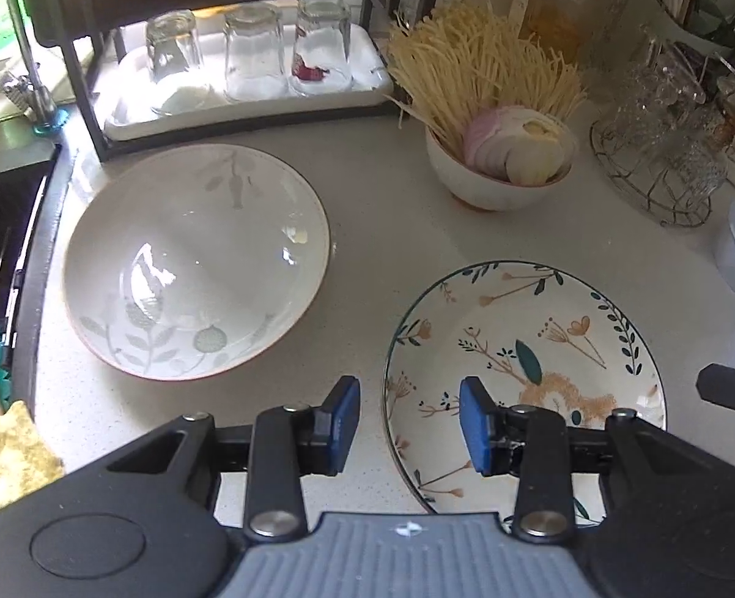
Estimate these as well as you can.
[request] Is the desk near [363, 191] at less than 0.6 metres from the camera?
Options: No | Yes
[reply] Yes
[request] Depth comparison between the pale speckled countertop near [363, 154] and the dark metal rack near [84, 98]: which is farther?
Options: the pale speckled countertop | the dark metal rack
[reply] the pale speckled countertop
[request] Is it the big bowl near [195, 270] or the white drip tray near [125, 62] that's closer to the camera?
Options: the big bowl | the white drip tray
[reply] the big bowl
